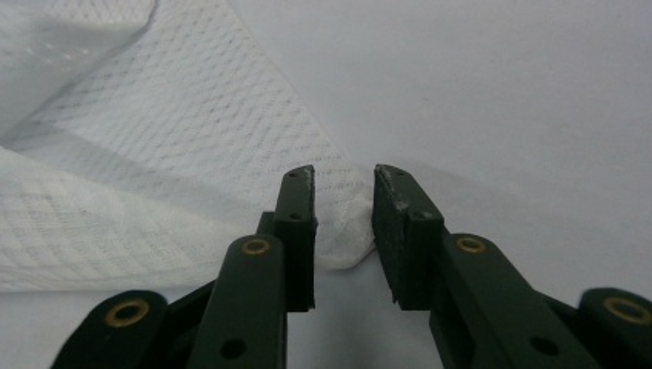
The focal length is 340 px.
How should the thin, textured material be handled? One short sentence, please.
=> Pinch it gently and lift slowly so it doesn't snag or tear.
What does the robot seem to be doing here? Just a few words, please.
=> Grasping a corner of cloth
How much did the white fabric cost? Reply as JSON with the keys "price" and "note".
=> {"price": null, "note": "The photo doesn't show what the fabric cost."}
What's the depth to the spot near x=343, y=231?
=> Approximately 9 centimeters.
